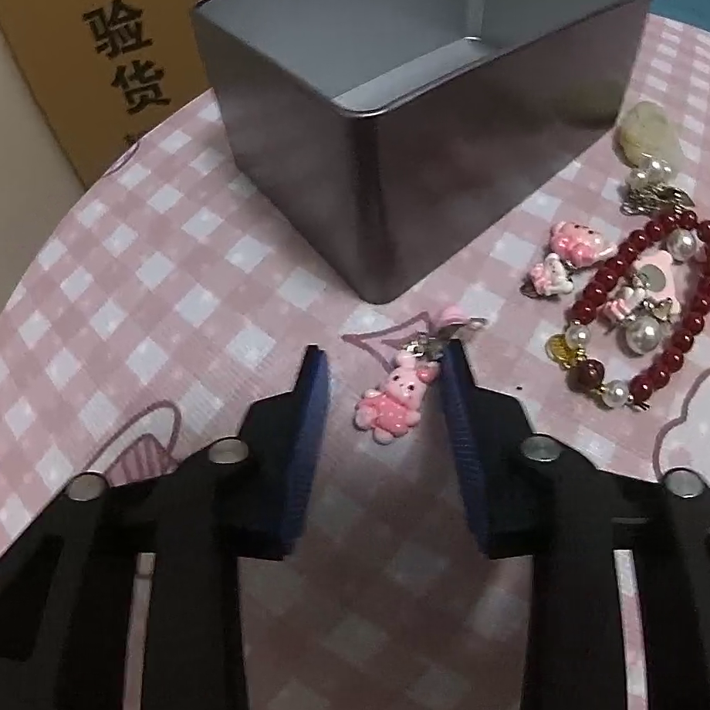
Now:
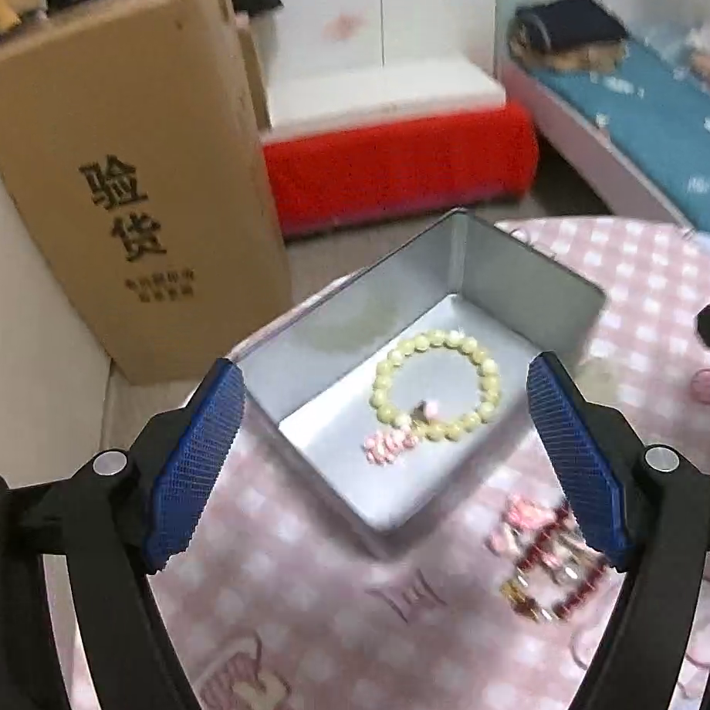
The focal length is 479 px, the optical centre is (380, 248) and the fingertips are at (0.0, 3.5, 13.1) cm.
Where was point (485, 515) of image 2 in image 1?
[521, 247]
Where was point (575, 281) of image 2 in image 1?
out of view
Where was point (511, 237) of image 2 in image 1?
out of view
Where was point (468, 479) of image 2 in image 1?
[496, 203]
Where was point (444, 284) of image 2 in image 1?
[459, 20]
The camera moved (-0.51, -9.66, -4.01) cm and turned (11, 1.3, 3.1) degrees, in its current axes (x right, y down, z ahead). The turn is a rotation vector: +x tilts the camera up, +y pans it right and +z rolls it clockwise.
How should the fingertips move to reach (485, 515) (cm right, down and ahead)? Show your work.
Match in image 1: (521, 247)
Lens distortion: too large to triangulate
Estimated depth ~ 19.2 cm
Right of the camera ~ 4.8 cm
Down from the camera ~ 12.3 cm
Offset = (right, down, depth) - fingertips = (4.8, 12.3, 19.2) - (0.0, 3.5, 13.1) = (4.8, 8.8, 6.1) cm
Between the fingers? no
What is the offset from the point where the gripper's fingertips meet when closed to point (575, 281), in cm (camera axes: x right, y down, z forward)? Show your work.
Match in image 1: out of view, so can't triangulate
Estimated depth ~ 20.9 cm
Right of the camera ~ 9.0 cm
Down from the camera ~ 1.5 cm
Offset = (right, down, depth) - fingertips = (9.0, 1.5, 20.9) - (0.0, 3.5, 13.1) = (9.0, -2.0, 7.8) cm
Between the fingers? no
